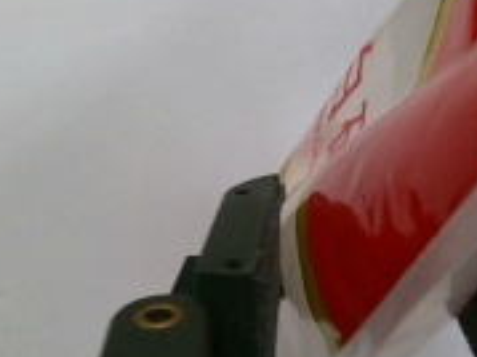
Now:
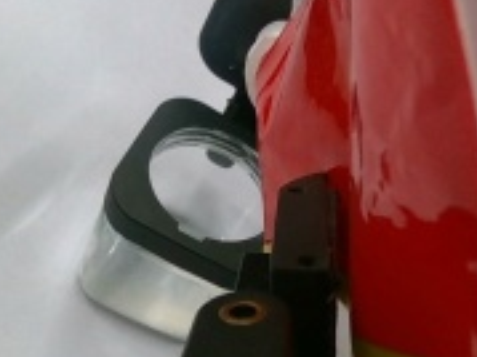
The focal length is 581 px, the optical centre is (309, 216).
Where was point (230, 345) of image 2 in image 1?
on the gripper
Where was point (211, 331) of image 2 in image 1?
on the gripper
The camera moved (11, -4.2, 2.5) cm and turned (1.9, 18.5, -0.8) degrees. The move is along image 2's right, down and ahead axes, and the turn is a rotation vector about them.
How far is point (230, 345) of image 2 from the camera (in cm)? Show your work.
Same point in image 1: it moves with the camera, so can't triangulate
Estimated depth ≈ 7.0 cm
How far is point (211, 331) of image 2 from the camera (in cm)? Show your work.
Same point in image 1: it moves with the camera, so can't triangulate
Estimated depth ≈ 7.3 cm
